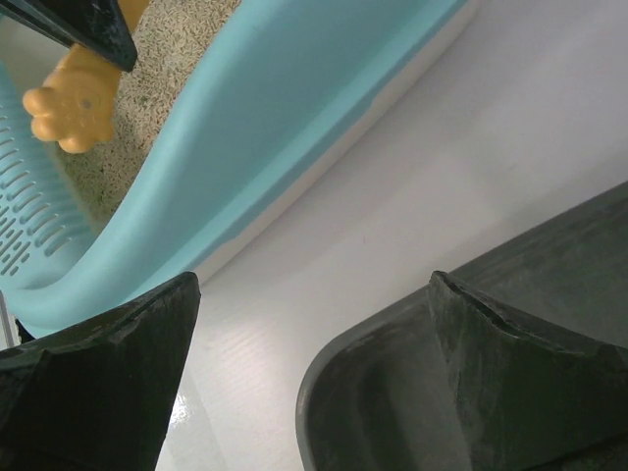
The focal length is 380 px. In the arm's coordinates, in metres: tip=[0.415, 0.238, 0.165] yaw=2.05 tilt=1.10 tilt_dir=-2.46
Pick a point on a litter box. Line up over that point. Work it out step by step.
Litter box: pixel (295, 78)
Where the gripper would land: (384, 289)
Gap right in the picture ≈ -0.019 m
Gap up in the picture ≈ 0.105 m
Picture right, in the arm's axes = (cos(yaw), sin(yaw)) = (cos(2.05), sin(2.05)) = (-0.461, 0.887)
Picture up, in the arm's axes = (-sin(yaw), cos(yaw)) = (-0.887, -0.461)
Move = gap right · picture right + gap up · picture up = -0.019 · (-0.461, 0.887) + 0.105 · (-0.887, -0.461) = (-0.084, -0.065) m
Goal = tip + move = (0.415, 0.238) + (-0.084, -0.065) = (0.331, 0.173) m
Length of the move = √((-0.084)² + (-0.065)²) = 0.106 m
Already lined up (within 0.02 m)? 0.106 ≥ 0.02, so no
